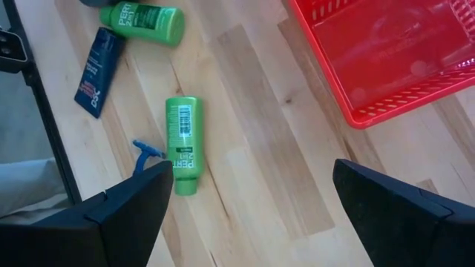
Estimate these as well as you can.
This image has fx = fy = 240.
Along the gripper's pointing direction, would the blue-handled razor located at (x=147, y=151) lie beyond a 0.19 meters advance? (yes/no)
no
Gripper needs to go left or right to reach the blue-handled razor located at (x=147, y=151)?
left
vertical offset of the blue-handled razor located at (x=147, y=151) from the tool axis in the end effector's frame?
down by 0.057 meters
